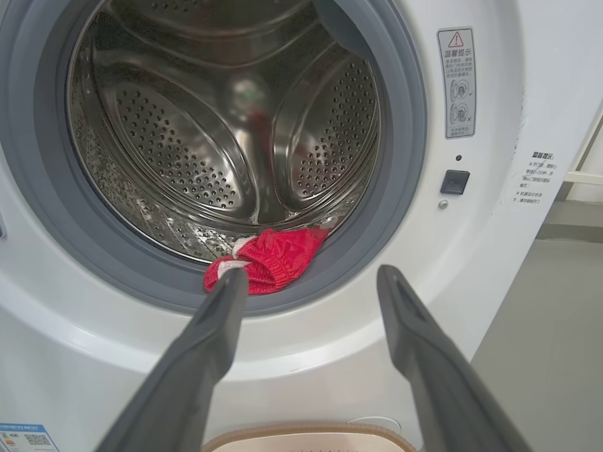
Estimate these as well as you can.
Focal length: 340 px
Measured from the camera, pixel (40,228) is 29 cm away.
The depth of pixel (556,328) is 83 cm.
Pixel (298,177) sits 65 cm from the camera.
